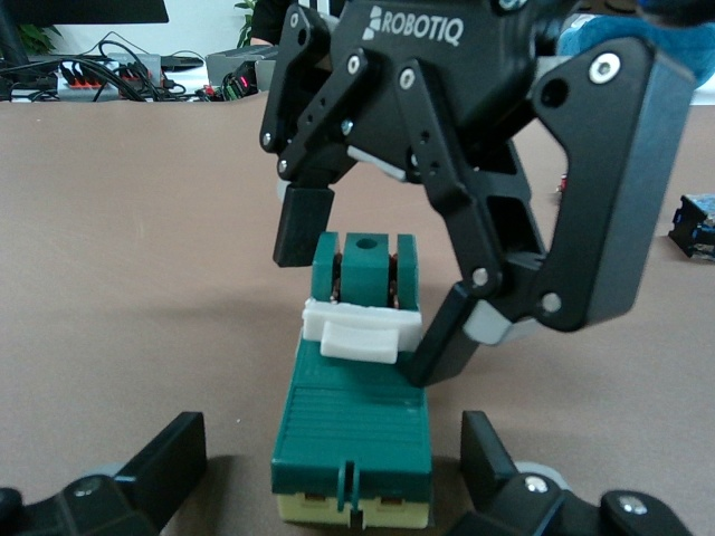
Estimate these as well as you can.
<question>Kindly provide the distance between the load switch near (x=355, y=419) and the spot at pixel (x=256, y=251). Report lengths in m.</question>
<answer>Straight line: 0.170m.</answer>
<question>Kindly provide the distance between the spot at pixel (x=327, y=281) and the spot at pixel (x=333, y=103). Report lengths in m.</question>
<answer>Straight line: 0.065m.</answer>
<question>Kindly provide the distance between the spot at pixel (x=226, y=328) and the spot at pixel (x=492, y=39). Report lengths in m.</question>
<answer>Straight line: 0.165m.</answer>
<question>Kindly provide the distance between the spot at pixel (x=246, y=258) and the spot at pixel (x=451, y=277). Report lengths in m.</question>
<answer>Straight line: 0.124m.</answer>
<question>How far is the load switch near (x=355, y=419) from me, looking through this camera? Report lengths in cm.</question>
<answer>The load switch near (x=355, y=419) sits about 12.6cm away.</answer>
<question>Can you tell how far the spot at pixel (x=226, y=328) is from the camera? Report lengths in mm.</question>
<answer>Somewhere near 209mm.</answer>
